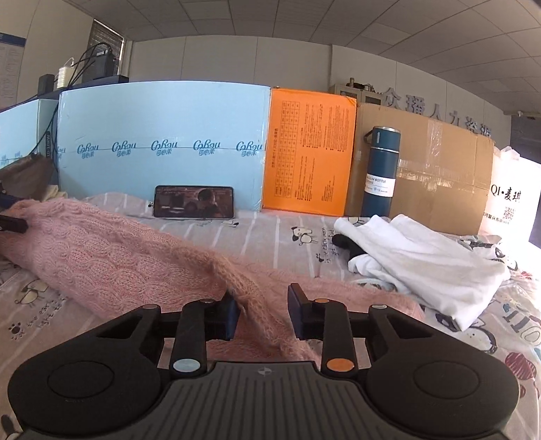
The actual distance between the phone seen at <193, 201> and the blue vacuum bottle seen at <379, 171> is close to 37 cm.
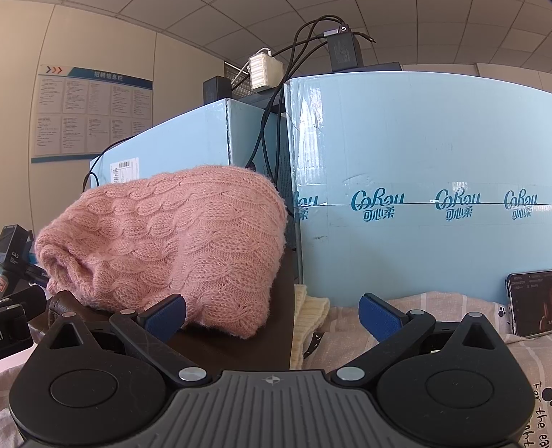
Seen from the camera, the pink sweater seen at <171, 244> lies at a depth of 20 cm.
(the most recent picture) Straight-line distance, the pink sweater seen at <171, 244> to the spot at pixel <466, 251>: 28 cm.
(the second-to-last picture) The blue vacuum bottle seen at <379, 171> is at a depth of 50 cm.
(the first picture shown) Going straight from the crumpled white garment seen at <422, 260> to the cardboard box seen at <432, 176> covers 33 cm.
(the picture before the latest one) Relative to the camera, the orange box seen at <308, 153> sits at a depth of 57 cm.
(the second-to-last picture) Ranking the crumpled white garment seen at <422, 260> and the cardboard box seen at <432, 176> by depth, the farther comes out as the cardboard box.
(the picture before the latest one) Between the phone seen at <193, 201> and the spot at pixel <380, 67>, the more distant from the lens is the spot at pixel <380, 67>.
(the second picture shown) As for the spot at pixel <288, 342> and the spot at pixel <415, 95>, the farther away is the spot at pixel <415, 95>.
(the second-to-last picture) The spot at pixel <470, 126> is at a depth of 376 cm.
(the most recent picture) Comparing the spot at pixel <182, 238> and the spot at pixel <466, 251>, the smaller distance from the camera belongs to the spot at pixel <182, 238>.
